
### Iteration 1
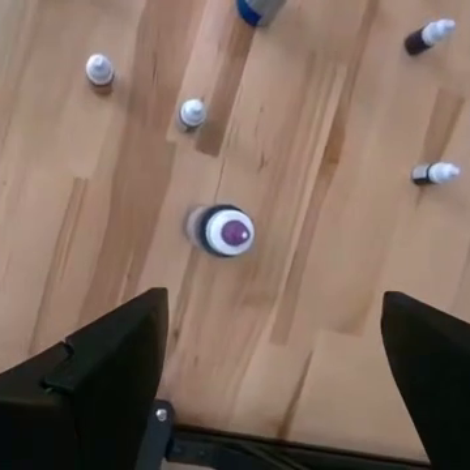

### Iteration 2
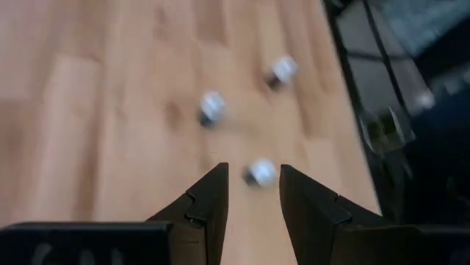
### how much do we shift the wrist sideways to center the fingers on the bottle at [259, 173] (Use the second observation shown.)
Right 0.9 cm.

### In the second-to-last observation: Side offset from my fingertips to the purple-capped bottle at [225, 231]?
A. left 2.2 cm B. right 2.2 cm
A. left 2.2 cm

